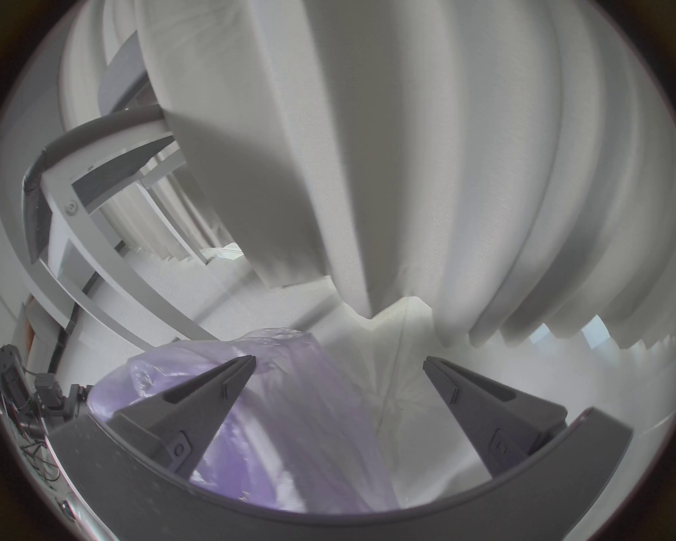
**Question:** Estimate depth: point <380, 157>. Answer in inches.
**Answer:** 5.7 inches

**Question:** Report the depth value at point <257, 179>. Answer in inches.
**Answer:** 9.5 inches

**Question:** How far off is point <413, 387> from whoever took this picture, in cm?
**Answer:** 24.8 centimeters

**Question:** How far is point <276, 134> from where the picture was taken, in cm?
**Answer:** 20.3 centimeters

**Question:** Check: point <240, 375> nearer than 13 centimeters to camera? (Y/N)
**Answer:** Y

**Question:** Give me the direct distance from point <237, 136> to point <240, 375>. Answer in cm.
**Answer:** 27.5 centimeters

